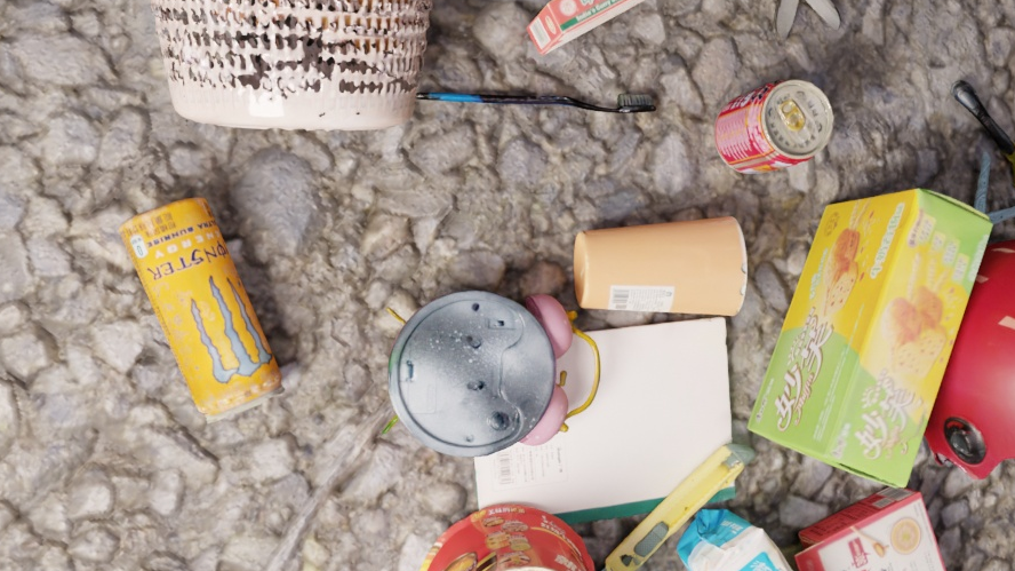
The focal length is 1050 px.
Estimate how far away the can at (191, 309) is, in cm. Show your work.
Opposite edges: (158, 207), (248, 408)
Actual span across the view ≈ 14.9 cm
Span in pixels = √((248 − 158)² + (408 − 207)²) = 220 px
Depth = focal length × actual span / span in pixels = 1050 × 14.9 / 220 = 71.1 cm
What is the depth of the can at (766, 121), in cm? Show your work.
Opposite edges: (714, 126), (833, 126)
Actual span across the view ≈ 9.4 cm
Span in pixels = 833 − 714 = 119 px
Depth = focal length × actual span / span in pixels = 1050 × 9.4 / 119 = 82.9 cm
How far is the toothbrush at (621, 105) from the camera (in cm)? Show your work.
Opposite edges: (417, 99), (655, 102)
Actual span across the view ≈ 18.4 cm
Span in pixels = √((655 − 417)² + (102 − 99)²) = 238 px
Depth = focal length × actual span / span in pixels = 1050 × 18.4 / 238 = 81.2 cm
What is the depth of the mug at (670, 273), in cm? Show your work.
Opposite edges: (573, 266), (747, 266)
Actual span across the view ≈ 13.4 cm
Span in pixels = 747 − 573 = 174 px
Depth = focal length × actual span / span in pixels = 1050 × 13.4 / 174 = 80.9 cm
